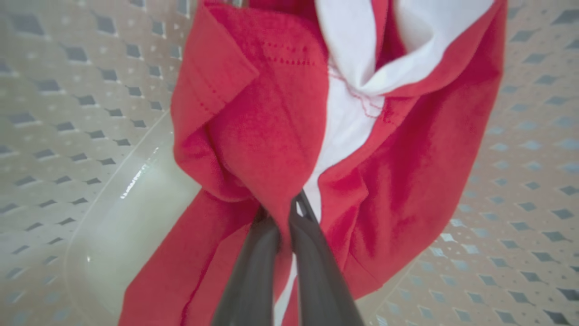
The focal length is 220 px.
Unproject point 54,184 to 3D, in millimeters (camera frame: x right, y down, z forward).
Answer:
(-115, 14, 100)

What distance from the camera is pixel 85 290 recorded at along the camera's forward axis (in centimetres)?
13.1

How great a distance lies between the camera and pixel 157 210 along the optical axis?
141 millimetres

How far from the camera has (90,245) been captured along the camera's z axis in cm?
13.4

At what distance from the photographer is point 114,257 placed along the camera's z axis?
0.451 ft

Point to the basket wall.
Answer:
[68,136]

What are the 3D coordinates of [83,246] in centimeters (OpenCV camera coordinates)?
(-13.0, 5.7, 13.1)

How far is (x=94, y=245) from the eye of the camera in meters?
0.135

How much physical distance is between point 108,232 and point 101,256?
1.7 cm

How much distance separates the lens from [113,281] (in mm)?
138

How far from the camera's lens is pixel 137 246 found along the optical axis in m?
0.140

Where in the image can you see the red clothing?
(253, 136)

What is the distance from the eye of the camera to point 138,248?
14.0cm
